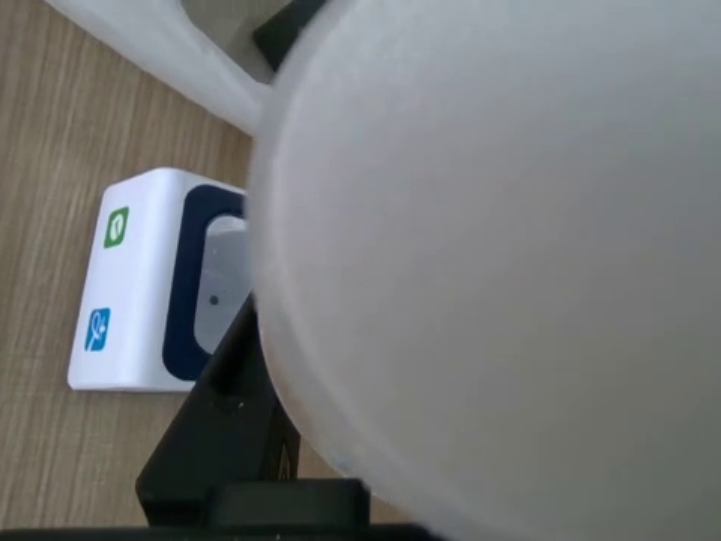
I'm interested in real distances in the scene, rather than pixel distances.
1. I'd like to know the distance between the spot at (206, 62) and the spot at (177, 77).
0.017 meters
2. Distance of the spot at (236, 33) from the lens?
0.327 meters
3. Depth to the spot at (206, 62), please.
0.250 meters
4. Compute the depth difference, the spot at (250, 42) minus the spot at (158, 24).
0.098 meters
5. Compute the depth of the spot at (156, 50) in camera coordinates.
0.246 meters
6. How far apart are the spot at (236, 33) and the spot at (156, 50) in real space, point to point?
0.096 meters
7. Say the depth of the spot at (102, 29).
0.235 meters
